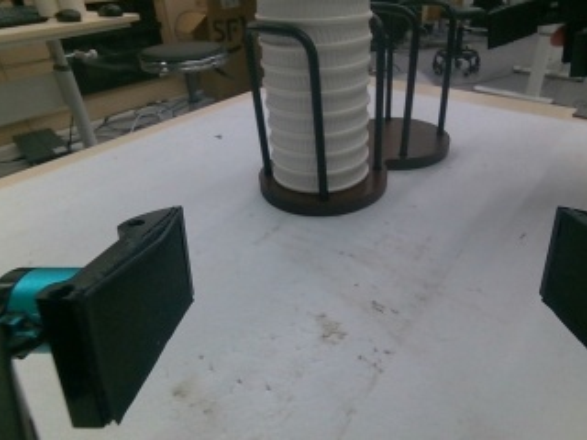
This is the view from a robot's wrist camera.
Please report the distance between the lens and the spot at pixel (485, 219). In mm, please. 282
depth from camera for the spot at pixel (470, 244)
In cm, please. 26.0
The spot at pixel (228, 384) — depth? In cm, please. 18.9
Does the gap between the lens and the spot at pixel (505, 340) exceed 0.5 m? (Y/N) N
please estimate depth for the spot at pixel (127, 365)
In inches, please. 2.7
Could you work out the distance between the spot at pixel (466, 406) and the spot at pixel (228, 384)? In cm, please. 10.8
